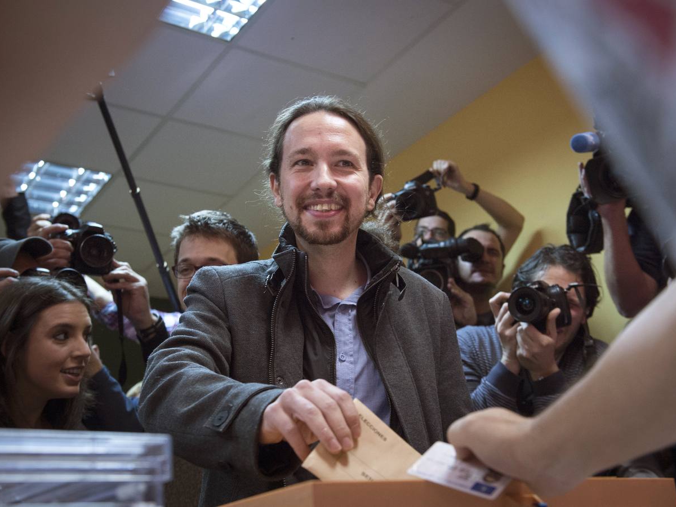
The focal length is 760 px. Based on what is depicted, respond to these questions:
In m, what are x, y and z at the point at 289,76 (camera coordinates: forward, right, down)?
(3.11, -0.20, -0.72)

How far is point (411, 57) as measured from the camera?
301 cm

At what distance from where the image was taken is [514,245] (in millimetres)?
3084

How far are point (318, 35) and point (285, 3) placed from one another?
0.68 ft

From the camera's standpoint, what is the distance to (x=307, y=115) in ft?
4.85

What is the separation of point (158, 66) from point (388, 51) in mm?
912

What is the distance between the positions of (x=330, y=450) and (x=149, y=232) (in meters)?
2.00

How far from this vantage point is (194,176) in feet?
12.7

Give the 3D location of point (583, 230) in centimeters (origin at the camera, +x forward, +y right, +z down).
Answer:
(219, 71, -7)

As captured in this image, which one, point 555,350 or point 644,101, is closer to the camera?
point 644,101

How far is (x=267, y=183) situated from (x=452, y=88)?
1.82m

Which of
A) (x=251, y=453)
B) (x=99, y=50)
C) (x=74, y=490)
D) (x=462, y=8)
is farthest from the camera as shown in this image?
(x=462, y=8)

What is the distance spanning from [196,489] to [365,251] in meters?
0.83

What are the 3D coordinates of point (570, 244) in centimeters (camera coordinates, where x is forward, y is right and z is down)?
(239, 73, -3)

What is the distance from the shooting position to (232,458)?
35.0 inches

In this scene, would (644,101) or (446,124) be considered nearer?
(644,101)

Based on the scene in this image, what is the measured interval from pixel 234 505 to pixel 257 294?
57cm

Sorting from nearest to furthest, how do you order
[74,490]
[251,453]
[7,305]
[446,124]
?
[74,490] < [251,453] < [7,305] < [446,124]

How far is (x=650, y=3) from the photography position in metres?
0.26

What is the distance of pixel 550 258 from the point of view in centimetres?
213

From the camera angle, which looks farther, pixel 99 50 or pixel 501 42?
pixel 501 42

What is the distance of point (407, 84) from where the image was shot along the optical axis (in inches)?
125

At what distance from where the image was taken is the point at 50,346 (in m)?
1.81
